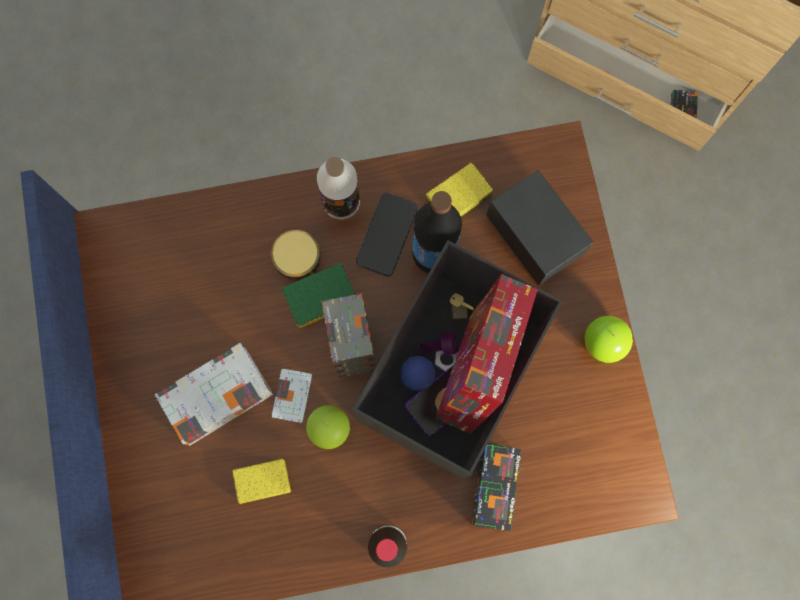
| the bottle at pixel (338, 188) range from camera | 1.5 m |
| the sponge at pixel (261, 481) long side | 0.1 m |
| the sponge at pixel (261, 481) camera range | 1.6 m |
